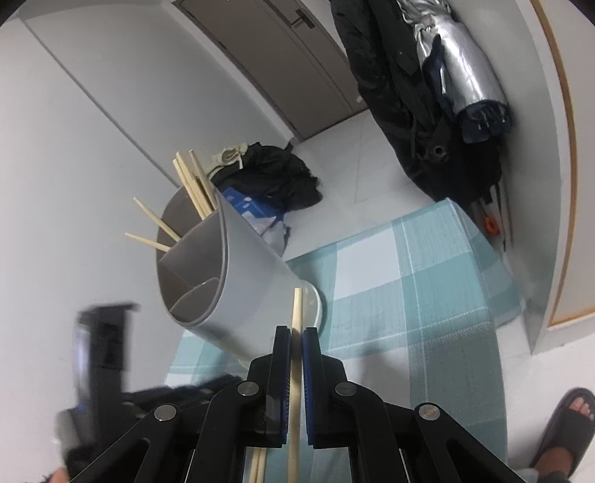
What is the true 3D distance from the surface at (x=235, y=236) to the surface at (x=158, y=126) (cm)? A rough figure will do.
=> about 154 centimeters
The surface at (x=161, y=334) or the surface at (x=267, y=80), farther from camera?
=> the surface at (x=267, y=80)
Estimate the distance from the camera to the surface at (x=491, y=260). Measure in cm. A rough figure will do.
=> about 30 centimeters
